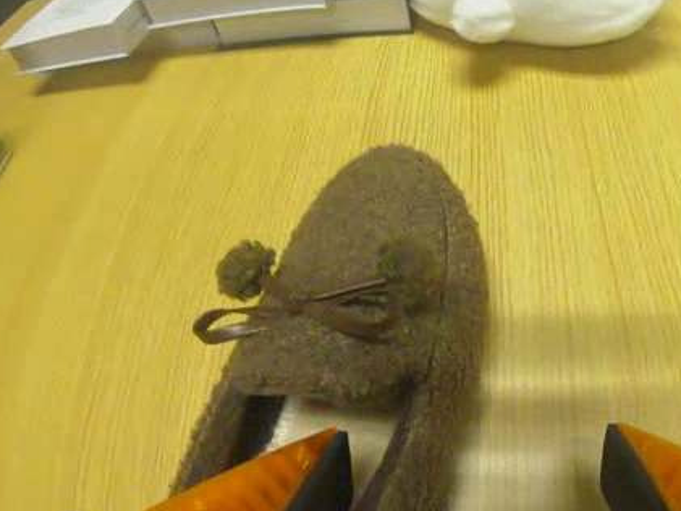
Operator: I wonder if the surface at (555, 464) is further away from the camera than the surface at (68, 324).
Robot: Nope
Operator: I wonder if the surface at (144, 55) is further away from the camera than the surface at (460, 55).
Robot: Yep
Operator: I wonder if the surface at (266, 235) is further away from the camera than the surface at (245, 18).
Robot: Nope
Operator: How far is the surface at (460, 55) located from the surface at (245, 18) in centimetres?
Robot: Approx. 17.0 cm
